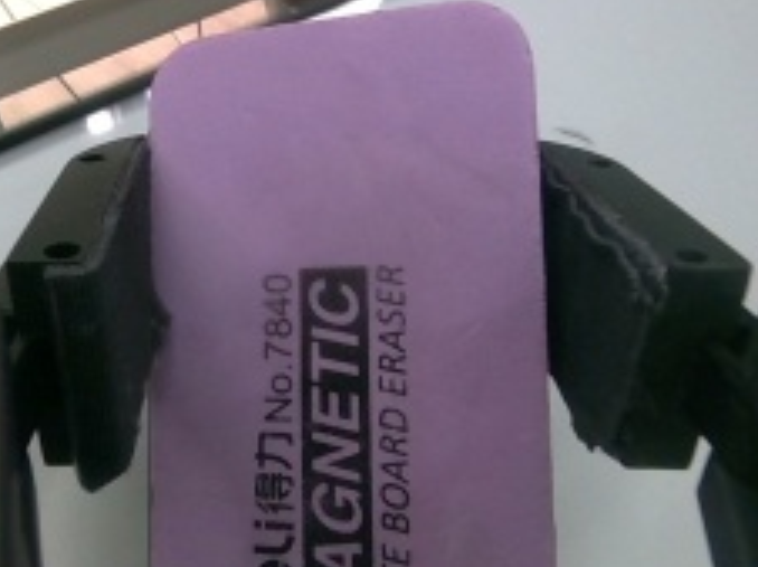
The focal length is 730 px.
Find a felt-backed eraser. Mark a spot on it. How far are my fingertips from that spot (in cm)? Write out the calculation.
Where the fingertips would meet: at (324, 233), depth ≈ 10.8 cm
Felt-backed eraser: at (353, 531), depth ≈ 9.5 cm
Forward = object depth - fingertip depth = 9.5 - 10.8 = -1.3 cm
Right of the fingertips ≈ 0.3 cm
Down from the fingertips ≈ 3.9 cm
Total distance = √(forward² + right² + down²) = √((-1.3)² + 0.3² + 3.9²) = 4.1 cm
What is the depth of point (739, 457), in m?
0.073
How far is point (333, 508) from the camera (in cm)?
9.6
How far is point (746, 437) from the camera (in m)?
0.071
